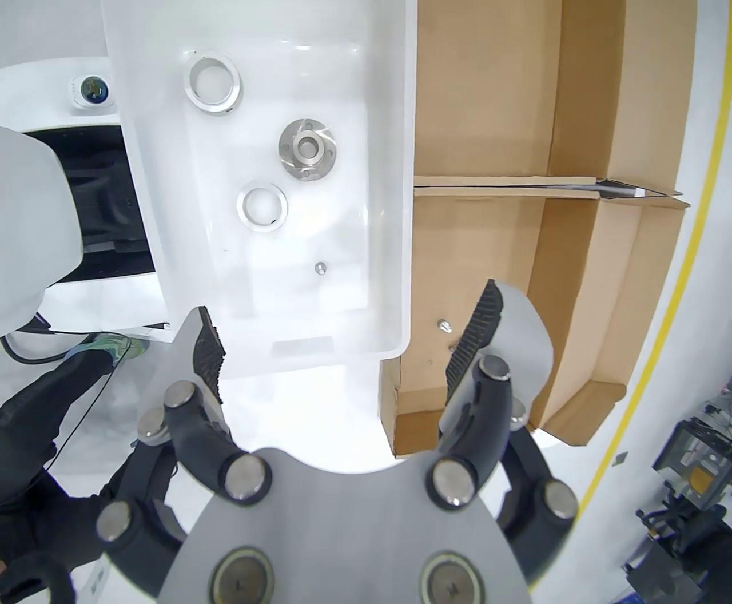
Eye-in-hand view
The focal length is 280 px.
Input: Give the range difference of the bolt at (319, 266) relative to the flange at (307, 147). (in inches)
Output: About 2.1 inches
Input: For this image, determine the depth of the tray at (366, 239). (in inches)
Output: About 12.2 inches
Input: Along the camera's optical axis, how much farther is the surface at (75, 249) than the surface at (151, 511)? (in inches)
Output: About 9.3 inches
Input: Is the surface at (585, 173) at a shallower depth than the surface at (140, 344)?
Output: Yes
Input: What's the camera's distance to the surface at (262, 472)? (in inches)
Output: About 2.2 inches
Input: What depth does the camera see the surface at (79, 483) at? (in inches)
Output: About 46.4 inches
